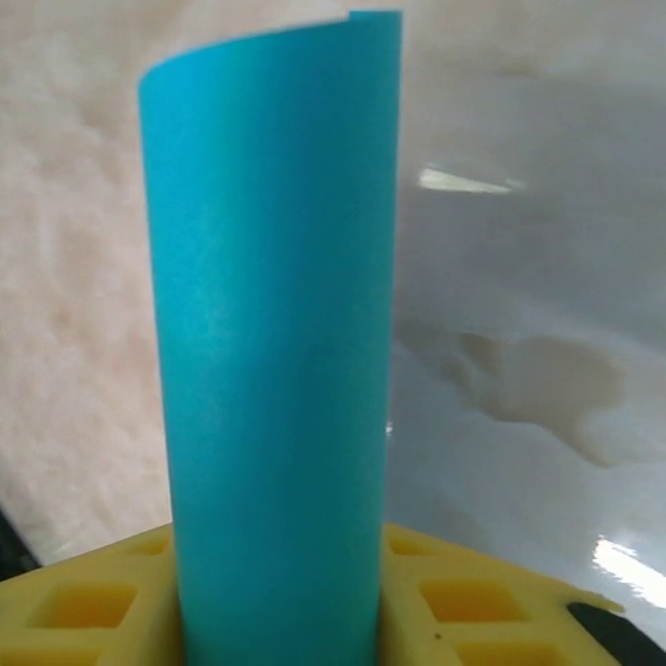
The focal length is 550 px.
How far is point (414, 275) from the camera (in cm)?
15.5
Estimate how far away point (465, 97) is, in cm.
13.8
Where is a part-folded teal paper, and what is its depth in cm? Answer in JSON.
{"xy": [271, 128], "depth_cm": 4.8}
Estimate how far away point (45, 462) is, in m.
0.348
